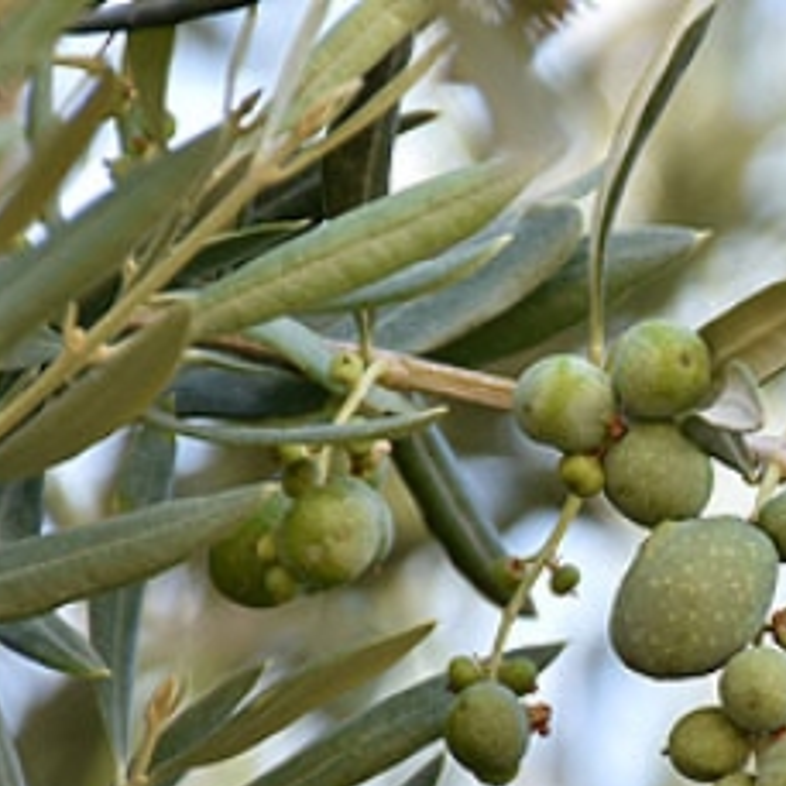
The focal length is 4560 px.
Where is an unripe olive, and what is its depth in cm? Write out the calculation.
Location: (695, 598)
Opposite edges: (622, 660), (760, 533)
Apparent size = sqrt((760 - 622)^2 + (660 - 533)^2) = 188 px
Physical size ≈ 1.9 cm
Distance = focal length * physical size / apparent size = 4560 * 1.9 / 188 = 46.1 cm
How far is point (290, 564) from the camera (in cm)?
49.6
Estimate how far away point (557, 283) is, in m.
0.546
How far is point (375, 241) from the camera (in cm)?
47.1
